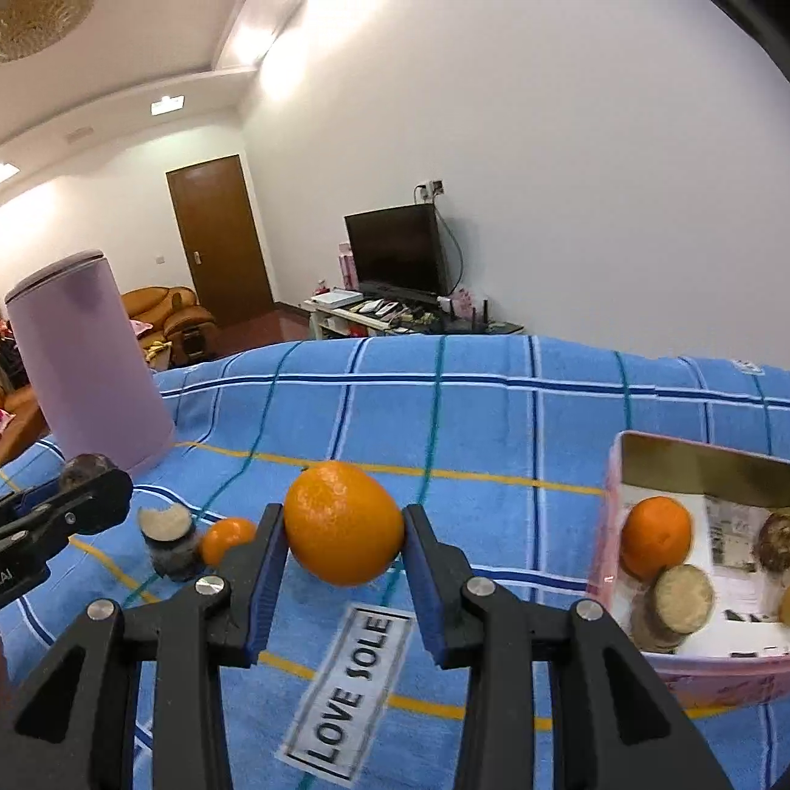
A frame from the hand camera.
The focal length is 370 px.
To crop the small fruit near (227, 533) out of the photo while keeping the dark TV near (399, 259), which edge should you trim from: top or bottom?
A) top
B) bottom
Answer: B
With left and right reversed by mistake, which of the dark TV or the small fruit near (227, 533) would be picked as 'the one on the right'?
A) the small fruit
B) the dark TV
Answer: A
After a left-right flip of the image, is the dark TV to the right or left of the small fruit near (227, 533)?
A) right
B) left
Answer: B
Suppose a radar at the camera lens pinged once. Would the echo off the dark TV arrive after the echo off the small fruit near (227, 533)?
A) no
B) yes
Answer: B
